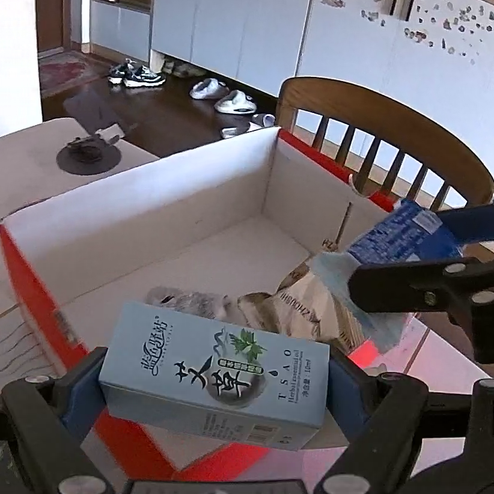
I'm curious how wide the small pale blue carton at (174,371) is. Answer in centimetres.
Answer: I'd estimate 3.5 centimetres.
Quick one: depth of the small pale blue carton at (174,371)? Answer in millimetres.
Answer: I'd estimate 123 millimetres.
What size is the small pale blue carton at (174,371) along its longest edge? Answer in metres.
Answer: That's around 0.064 metres.
